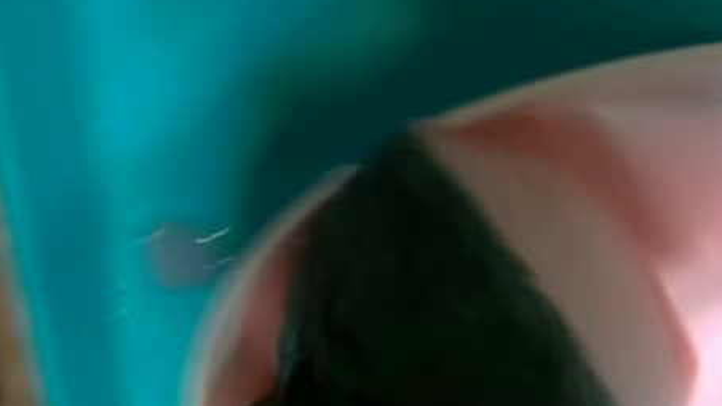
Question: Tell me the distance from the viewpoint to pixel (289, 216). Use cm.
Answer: 10.2 centimetres

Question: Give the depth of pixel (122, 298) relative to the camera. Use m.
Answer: 0.125 metres

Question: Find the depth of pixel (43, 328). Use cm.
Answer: 11.5 centimetres

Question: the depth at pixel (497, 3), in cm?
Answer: 7.9 centimetres

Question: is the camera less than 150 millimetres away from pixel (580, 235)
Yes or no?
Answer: yes

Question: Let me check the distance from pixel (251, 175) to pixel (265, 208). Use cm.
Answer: 0.7 centimetres

